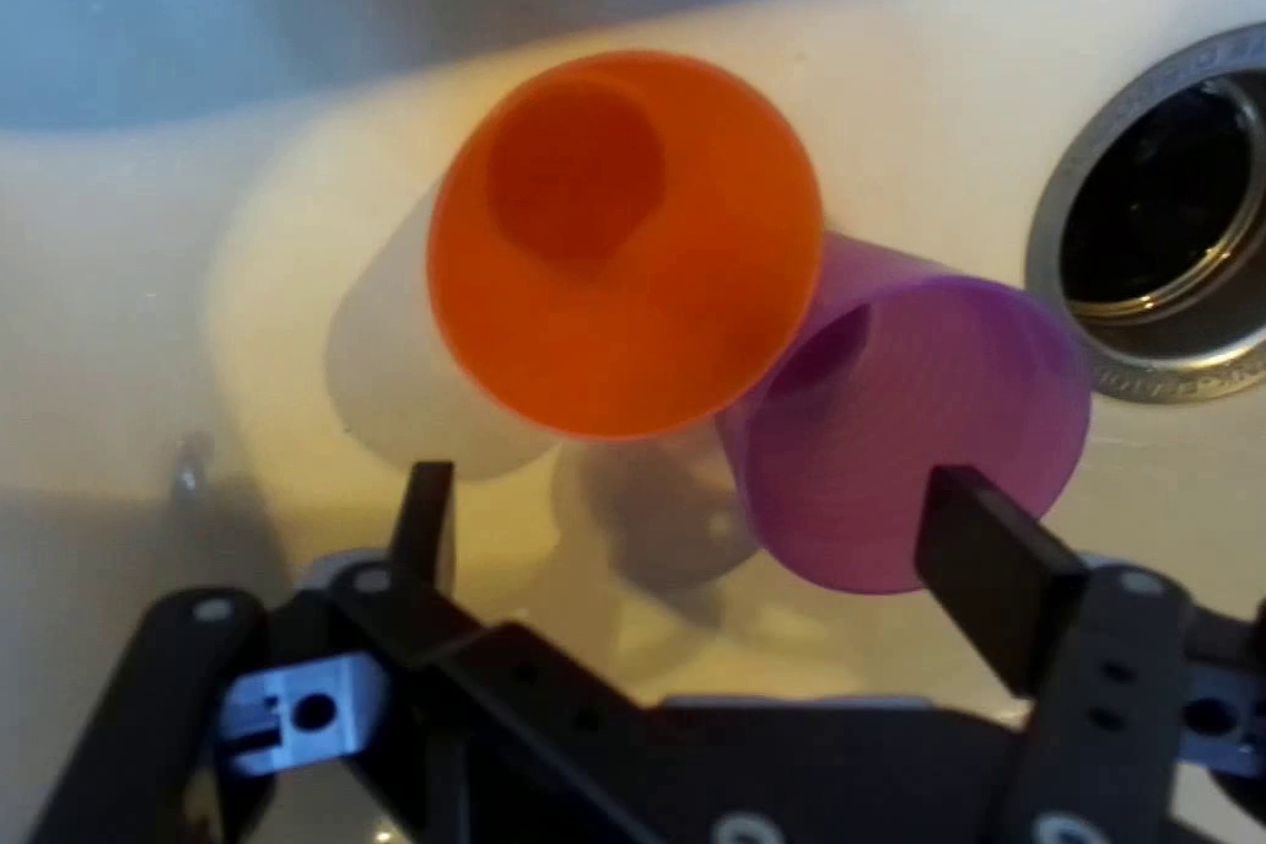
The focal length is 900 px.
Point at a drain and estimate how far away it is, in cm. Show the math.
Position in the image: (1173, 210)
Edges: (1160, 60), (1160, 403)
Span in the image = 403 - 60 = 343 px
Actual span ~ 9.4 cm
Depth = focal length * actual span / span in the image = 900 * 9.4 / 343 = 24.7 cm
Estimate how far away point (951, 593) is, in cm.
15.1
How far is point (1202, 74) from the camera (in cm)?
22.8
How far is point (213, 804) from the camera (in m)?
0.085
